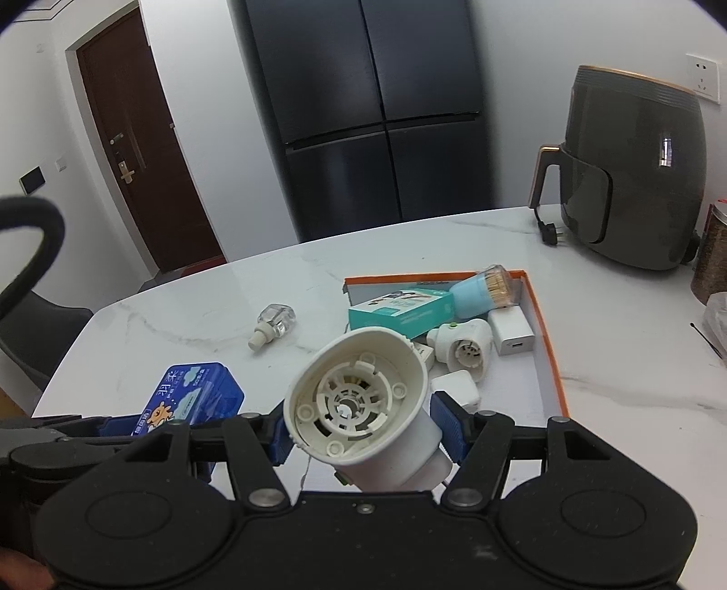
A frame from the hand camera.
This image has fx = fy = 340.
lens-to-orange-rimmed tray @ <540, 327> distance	30.9 cm
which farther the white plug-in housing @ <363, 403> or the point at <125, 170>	The point at <125, 170>
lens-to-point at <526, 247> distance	49.5 cm
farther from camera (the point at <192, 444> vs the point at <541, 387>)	The point at <541, 387>
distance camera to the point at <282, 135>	113.8 cm
